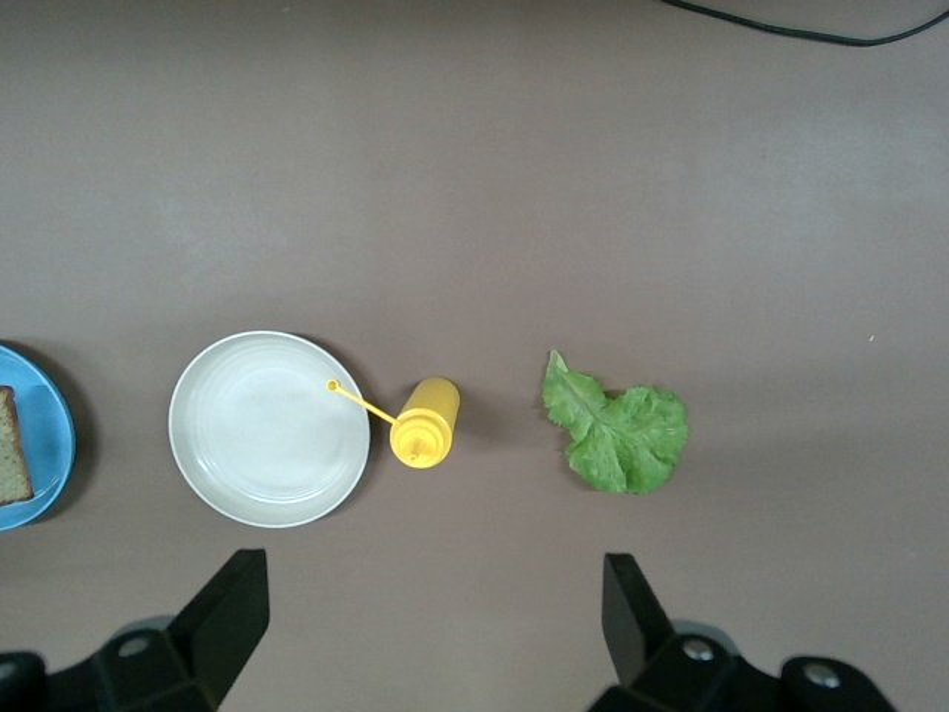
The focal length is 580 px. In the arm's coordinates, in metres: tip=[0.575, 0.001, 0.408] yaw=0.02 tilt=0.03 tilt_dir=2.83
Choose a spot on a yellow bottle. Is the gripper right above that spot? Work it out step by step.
Yellow bottle: at (423, 429)
Going straight down, the gripper lands at: (475, 374)
Gap right in the image ≈ -0.035 m
Gap up in the image ≈ -0.020 m
Image right, in the arm's axes = (cos(yaw), sin(yaw)) = (cos(0.02), sin(0.02)) = (1.000, 0.020)
Image up, in the arm's axes = (-sin(yaw), cos(yaw)) = (-0.020, 1.000)
Move = gap right * image right + gap up * image up = -0.035 * (1.000, 0.020) + (-0.020) * (-0.020, 1.000) = (-0.035, -0.021) m
New position = tip + move = (0.575, 0.001) + (-0.035, -0.021) = (0.540, -0.020) m
Length of the move = sqrt((-0.035)^2 + (-0.021)^2) = 0.041 m
Lined up (within 0.02 m)? 0.041 >= 0.02, so no
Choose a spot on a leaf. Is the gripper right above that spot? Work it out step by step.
Leaf: at (630, 436)
Going straight down, the gripper lands at: (475, 374)
Gap right in the image ≈ 0.153 m
Gap up in the image ≈ -0.062 m
Image right, in the arm's axes = (cos(yaw), sin(yaw)) = (cos(0.02), sin(0.02)) = (1.000, 0.020)
Image up, in the arm's axes = (-sin(yaw), cos(yaw)) = (-0.020, 1.000)
Move = gap right * image right + gap up * image up = 0.153 * (1.000, 0.020) + (-0.062) * (-0.020, 1.000) = (0.154, -0.059) m
New position = tip + move = (0.575, 0.001) + (0.154, -0.059) = (0.729, -0.058) m
Length of the move = sqrt(0.154^2 + (-0.059)^2) = 0.165 m
Lined up (within 0.02 m)? 0.165 >= 0.02, so no
